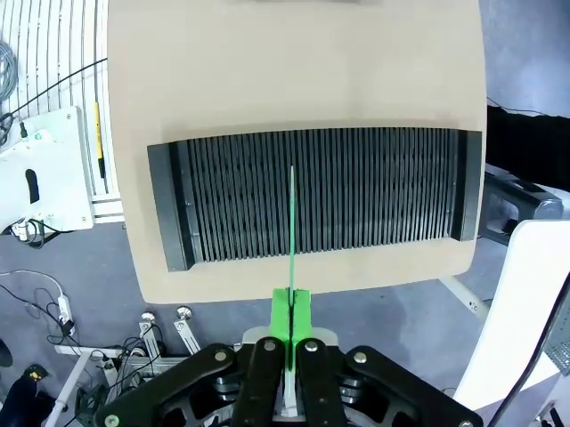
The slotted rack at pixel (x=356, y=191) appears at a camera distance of 17.5 in.
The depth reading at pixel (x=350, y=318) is 62.3 in.
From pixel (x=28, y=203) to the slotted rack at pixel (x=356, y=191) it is 20.3 in.
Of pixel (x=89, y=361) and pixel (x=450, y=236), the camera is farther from pixel (x=89, y=361).
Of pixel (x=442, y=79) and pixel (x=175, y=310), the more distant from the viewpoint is pixel (x=175, y=310).
